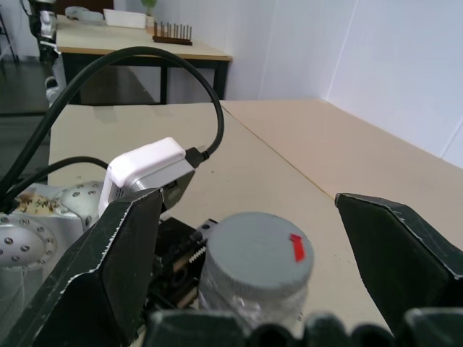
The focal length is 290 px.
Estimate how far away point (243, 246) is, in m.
0.128
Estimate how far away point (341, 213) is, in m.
0.101
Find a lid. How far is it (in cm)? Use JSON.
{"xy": [257, 254], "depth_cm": 12.5}
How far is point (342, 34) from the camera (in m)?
0.841
